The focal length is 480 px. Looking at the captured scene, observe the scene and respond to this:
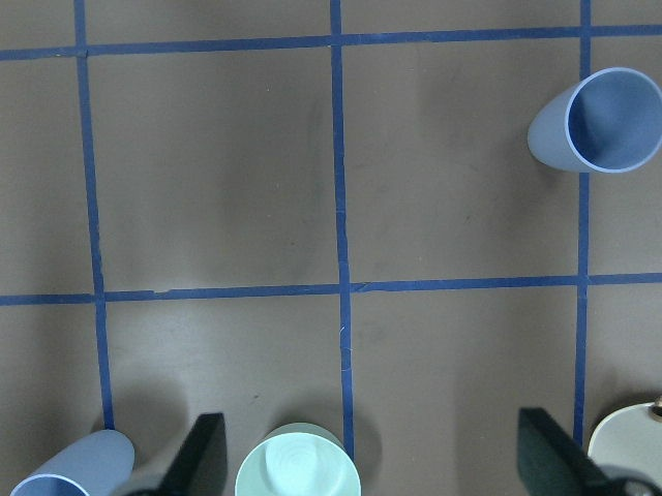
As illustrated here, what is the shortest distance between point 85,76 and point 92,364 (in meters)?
0.284

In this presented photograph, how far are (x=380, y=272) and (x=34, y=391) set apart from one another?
1.229 ft

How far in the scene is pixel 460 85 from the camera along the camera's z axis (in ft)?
1.502

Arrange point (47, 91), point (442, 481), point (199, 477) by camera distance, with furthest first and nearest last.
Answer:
1. point (442, 481)
2. point (47, 91)
3. point (199, 477)

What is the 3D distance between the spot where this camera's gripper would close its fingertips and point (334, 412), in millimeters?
352

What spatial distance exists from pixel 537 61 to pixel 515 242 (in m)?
0.173

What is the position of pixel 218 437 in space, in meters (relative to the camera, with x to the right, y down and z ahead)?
(-0.033, 0.054, 0.137)

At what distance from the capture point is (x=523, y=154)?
46.5cm

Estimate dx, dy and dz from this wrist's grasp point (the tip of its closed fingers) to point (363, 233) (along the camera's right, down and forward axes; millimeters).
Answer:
(18, -72, 313)

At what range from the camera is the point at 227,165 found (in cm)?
46.7

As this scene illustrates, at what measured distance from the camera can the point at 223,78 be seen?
0.457 metres

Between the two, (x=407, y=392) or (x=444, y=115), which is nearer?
(x=444, y=115)

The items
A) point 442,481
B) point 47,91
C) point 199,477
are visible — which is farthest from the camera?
point 442,481

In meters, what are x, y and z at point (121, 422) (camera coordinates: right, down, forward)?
(-0.218, 0.180, 0.496)

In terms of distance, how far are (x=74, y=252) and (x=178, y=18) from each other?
24.8 centimetres

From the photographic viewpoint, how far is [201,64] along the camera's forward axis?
456 millimetres

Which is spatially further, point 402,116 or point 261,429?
point 261,429

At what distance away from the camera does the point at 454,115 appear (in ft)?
1.512

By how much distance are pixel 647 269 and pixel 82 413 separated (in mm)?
590

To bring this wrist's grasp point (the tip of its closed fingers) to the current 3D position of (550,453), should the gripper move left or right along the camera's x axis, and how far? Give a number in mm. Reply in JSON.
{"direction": "right", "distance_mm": 44}

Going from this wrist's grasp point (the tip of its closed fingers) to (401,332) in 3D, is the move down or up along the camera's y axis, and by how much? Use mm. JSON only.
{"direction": "down", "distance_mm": 27}

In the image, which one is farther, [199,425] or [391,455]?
[391,455]

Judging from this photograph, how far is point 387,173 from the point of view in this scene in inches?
18.38

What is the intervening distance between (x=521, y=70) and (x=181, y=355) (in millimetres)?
435

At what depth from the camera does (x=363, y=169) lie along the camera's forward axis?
0.467 m

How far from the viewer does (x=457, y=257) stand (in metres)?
0.476

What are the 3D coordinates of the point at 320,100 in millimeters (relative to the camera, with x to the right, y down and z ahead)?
(-12, -141, 459)
